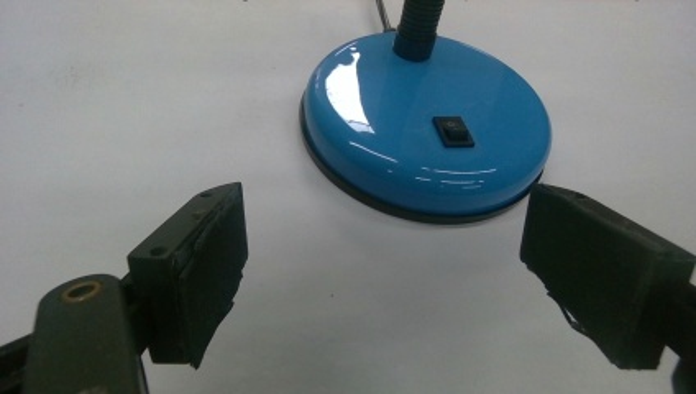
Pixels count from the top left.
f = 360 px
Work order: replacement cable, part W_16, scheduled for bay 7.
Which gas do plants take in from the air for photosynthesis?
Carbon dioxide
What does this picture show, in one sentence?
It shows a robot gripper's two open jaws in front of a shiny blue base, likely a desk lamp's, on a pale surface.
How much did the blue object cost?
The photo can't tell me that.
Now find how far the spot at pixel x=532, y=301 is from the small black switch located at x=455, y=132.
3.3 in.
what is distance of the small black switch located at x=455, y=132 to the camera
6.8 in.
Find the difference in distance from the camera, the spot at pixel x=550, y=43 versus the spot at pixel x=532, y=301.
5.9 in.
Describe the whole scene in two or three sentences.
A glossy blue round base with a black switch and a dark ribbed neck stands on a plain, pale surface. Two dark gripper jaws reach in from the lower left and right, with an open gap between them. The top of whatever the neck supports is out of view.
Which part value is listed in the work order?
The work order lists part W_16.
